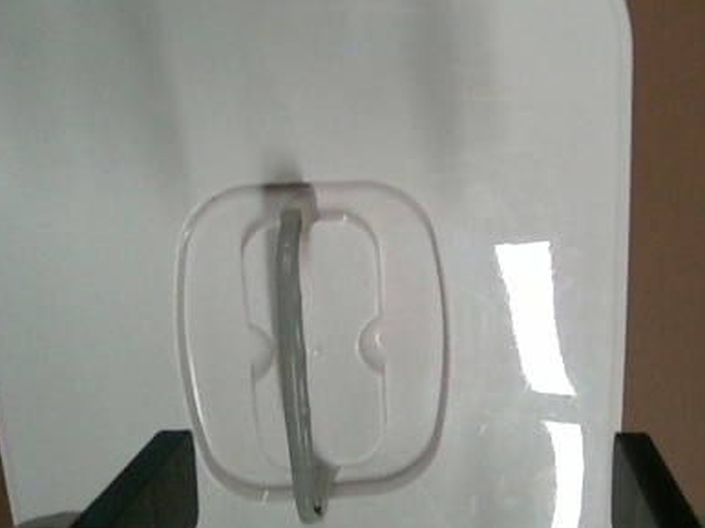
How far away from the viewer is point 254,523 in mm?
288

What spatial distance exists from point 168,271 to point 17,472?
11.9 cm

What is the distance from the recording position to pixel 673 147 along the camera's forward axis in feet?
1.200

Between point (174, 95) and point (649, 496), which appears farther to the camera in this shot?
point (174, 95)

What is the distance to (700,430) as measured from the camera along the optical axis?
1.346 feet

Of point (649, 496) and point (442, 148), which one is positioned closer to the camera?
point (649, 496)

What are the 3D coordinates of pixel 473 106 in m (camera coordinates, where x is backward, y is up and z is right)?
(-0.256, 0.058, 0.045)

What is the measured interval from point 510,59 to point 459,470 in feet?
0.517

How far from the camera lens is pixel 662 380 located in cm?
40.3

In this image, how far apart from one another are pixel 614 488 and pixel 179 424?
18.4 centimetres

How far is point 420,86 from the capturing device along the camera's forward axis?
0.255 m

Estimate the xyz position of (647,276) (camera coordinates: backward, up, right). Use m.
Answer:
(-0.387, -0.008, 0.168)

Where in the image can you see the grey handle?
(296,377)

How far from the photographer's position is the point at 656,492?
12.1 centimetres

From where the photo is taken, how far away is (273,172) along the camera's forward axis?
0.262m

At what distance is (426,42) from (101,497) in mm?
184

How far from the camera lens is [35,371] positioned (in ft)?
0.977

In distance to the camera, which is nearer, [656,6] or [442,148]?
[442,148]
